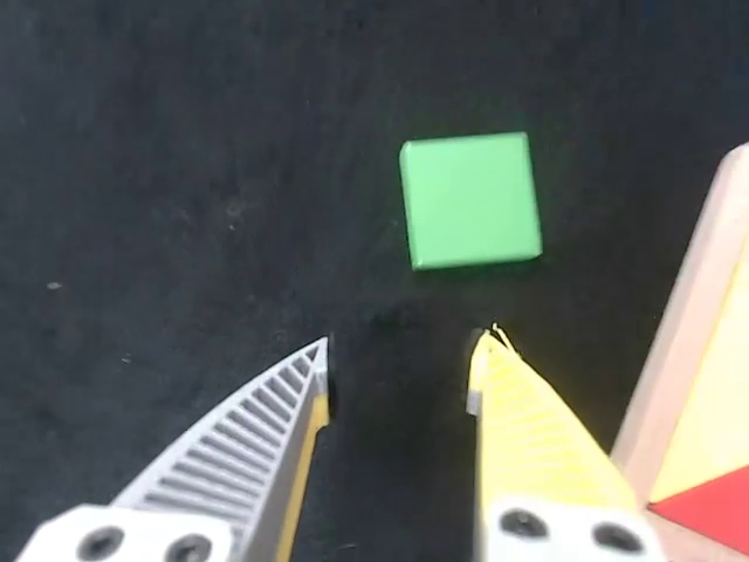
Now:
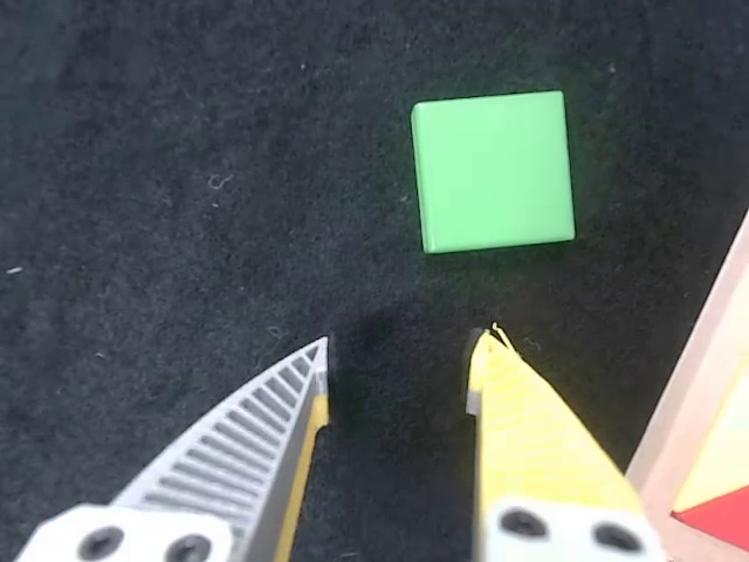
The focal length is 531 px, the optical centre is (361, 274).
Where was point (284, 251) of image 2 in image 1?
[291, 265]
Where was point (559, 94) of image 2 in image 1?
[524, 135]
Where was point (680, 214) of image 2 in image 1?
[637, 234]
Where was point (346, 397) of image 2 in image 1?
[345, 397]
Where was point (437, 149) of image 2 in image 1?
[422, 175]
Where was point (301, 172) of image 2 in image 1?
[306, 197]
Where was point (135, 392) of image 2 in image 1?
[152, 392]
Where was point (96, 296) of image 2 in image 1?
[122, 306]
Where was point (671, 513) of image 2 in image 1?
[647, 505]
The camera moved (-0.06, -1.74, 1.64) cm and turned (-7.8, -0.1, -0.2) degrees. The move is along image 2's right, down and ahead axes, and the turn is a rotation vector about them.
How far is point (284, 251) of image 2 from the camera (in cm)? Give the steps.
Same point in image 1: (291, 265)
Lens distortion: small
Without the rotation = (291, 265) rotated by (7.8, 0.1, 0.2) degrees = (291, 192)
Disparity in y = 192 − 251 = -59 px
Pixels from centre = 192 − 274 = -82 px
Depth = (focal length × move down − pixels from centre × move ahead) ÷ disparity = (531 × (-1.74) − (-82) × 1.64) ÷ (-59) = (-923.94 − (-134.48)) ÷ (-59) = -789.46 ÷ (-59) = 13.4 cm
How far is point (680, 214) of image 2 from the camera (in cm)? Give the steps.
Same point in image 1: (637, 234)
Lens distortion: small
Without the rotation = (637, 234) rotated by (7.8, 0.1, 0.2) degrees = (644, 161)
Disparity in y = 161 − 214 = -53 px
Pixels from centre = 161 − 274 = -113 px
Depth = (focal length × move down − pixels from centre × move ahead) ÷ disparity = (531 × (-1.74) − (-113) × 1.64) ÷ (-53) = (-923.94 − (-185.32)) ÷ (-53) = -738.62 ÷ (-53) = 13.9 cm
